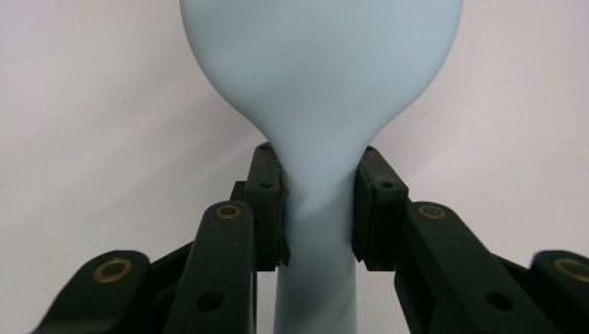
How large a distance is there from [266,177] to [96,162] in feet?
0.420

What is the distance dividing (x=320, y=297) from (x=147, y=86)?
14.1cm

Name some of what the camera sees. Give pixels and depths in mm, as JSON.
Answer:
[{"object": "narrow handle", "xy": [317, 209], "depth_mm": 83}]

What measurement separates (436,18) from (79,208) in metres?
0.178

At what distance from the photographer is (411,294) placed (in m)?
0.066

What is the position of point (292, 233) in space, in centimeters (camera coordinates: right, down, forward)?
(-0.1, 1.9, 8.8)

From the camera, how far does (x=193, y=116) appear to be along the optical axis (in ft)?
0.541

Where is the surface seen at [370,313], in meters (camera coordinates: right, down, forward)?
(0.042, 0.081, 0.165)

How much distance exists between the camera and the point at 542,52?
185 millimetres

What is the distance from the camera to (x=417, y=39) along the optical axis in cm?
6.2

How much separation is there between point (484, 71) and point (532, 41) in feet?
0.127

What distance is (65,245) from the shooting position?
6.08 inches

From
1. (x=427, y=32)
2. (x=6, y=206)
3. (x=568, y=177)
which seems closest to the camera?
(x=427, y=32)

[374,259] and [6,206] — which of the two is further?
[6,206]

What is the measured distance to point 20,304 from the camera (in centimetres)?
15.1

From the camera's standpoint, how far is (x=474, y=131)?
0.583 feet

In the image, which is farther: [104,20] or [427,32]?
[104,20]

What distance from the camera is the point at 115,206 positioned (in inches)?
6.22
